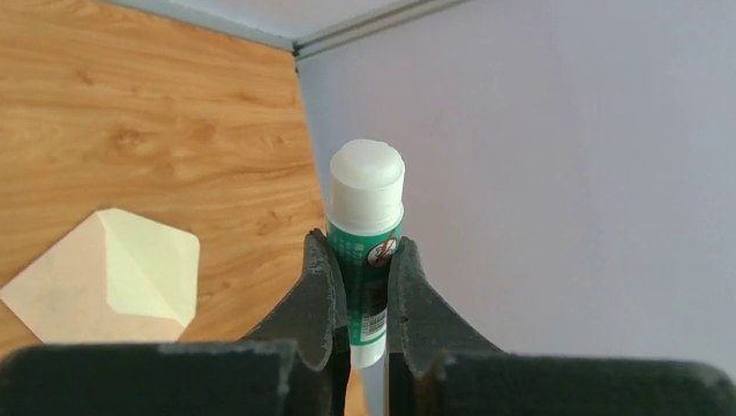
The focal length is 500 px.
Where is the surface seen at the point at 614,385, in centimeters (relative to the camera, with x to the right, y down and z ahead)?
(1.6, 1.2, 3.3)

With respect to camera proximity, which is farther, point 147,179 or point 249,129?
point 249,129

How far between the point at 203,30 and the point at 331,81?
0.287 metres

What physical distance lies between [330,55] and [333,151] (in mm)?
174

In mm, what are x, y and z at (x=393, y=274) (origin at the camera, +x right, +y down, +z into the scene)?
(6, 15, 112)

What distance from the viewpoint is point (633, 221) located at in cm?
72.0

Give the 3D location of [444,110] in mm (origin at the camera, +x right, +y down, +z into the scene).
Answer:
(127, -163, 820)

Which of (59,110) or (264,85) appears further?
(264,85)

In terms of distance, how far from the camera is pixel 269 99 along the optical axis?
2.517 ft

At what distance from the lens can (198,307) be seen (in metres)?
0.578

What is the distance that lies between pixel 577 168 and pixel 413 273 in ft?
2.311

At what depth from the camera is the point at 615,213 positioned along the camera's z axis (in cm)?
73.0

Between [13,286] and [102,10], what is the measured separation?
0.296 m

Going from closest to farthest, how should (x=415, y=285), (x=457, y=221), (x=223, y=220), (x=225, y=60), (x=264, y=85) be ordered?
(x=415, y=285), (x=223, y=220), (x=225, y=60), (x=264, y=85), (x=457, y=221)

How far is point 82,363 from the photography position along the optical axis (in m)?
0.034

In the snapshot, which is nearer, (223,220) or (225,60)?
(223,220)

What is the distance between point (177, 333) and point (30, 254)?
17.3 centimetres

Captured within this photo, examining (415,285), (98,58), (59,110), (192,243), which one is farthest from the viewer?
(192,243)

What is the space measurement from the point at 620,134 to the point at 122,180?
65.5 cm

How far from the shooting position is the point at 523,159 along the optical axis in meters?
0.776

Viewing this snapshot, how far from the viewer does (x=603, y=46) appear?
707 mm

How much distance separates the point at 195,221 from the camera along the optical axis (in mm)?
594

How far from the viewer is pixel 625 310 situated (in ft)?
2.427
